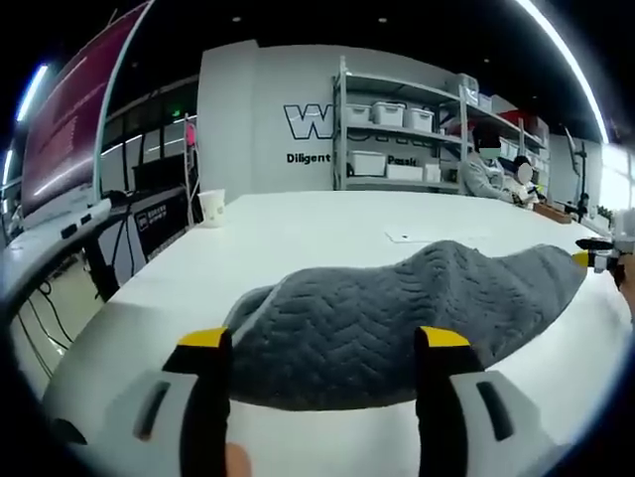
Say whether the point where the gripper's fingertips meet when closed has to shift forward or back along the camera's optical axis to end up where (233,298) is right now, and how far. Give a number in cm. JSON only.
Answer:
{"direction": "forward", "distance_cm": 9.6}

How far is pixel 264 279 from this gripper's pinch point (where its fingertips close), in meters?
0.154

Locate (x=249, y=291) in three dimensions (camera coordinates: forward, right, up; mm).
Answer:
(219, -80, -59)

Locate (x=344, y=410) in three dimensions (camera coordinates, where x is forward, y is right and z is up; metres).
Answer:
(0.102, 0.015, -0.113)

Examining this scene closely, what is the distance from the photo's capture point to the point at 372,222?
19.08 inches

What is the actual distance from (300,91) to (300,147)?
29.12 inches

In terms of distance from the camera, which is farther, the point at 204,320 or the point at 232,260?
the point at 232,260

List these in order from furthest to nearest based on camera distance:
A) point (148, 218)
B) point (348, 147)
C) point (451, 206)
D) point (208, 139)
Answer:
point (348, 147), point (208, 139), point (148, 218), point (451, 206)

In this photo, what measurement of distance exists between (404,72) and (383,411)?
11.037ft

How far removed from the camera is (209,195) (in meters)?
0.431

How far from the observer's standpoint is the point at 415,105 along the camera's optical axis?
2.281 m

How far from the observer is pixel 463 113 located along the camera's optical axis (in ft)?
5.758

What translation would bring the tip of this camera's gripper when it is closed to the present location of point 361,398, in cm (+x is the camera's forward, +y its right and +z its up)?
(-1.7, 2.9, -5.6)

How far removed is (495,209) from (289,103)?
2394 millimetres

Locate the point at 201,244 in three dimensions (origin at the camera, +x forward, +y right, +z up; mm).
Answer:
(368, -237, -13)

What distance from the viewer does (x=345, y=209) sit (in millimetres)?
612

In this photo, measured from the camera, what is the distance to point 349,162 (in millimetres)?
2243

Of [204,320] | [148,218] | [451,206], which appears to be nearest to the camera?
[204,320]

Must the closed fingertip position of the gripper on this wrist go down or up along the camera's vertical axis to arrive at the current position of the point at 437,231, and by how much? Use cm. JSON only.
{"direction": "up", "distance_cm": 6.7}

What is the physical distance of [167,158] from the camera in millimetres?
2294

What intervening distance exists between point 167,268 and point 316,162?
241.3cm

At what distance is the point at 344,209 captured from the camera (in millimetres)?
602

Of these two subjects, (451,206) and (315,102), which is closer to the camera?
(451,206)

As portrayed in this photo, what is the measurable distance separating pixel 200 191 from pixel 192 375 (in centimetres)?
262.5

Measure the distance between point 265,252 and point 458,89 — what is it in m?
2.901

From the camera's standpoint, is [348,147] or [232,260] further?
[348,147]

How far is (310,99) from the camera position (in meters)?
2.168
